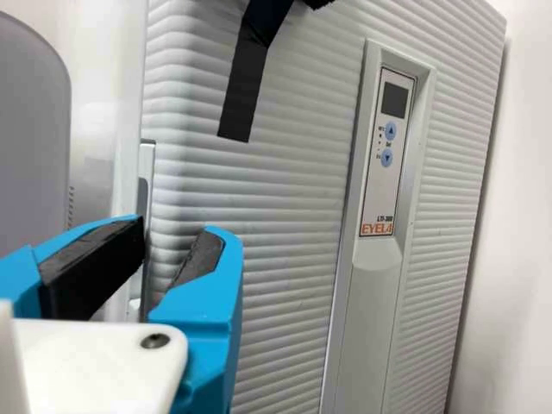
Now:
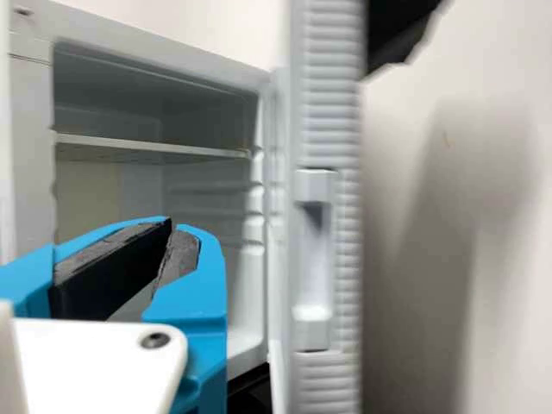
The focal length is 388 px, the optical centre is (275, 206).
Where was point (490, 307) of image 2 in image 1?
out of view
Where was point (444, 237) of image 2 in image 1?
out of view
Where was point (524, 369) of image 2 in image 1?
out of view
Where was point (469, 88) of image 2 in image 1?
out of view
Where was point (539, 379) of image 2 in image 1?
out of view
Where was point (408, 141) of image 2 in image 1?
out of view
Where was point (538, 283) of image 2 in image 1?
out of view
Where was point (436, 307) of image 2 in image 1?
out of view
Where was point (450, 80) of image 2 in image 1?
out of view
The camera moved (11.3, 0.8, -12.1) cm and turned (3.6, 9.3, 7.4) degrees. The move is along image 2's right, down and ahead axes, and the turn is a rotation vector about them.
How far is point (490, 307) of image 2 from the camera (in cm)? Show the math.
Match in image 1: out of view, so can't triangulate
Depth by eye ≈ 41.2 cm
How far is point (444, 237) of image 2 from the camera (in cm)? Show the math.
Match in image 1: out of view, so can't triangulate
Depth by eye ≈ 44.7 cm
